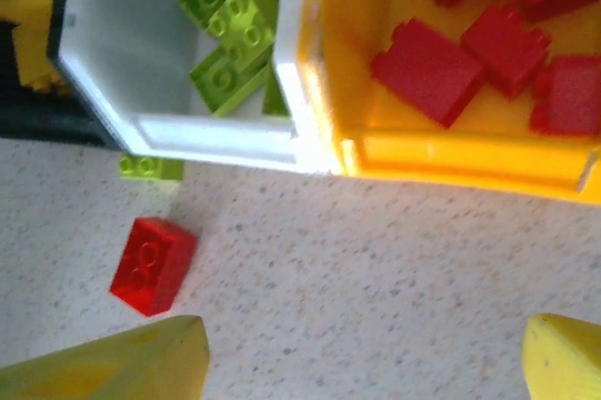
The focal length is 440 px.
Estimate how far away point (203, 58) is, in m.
0.257
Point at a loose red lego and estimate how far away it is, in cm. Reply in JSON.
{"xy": [151, 262], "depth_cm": 24.4}
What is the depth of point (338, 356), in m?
0.229
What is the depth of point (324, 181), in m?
0.236
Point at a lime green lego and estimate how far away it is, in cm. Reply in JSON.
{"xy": [150, 168], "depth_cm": 24.8}
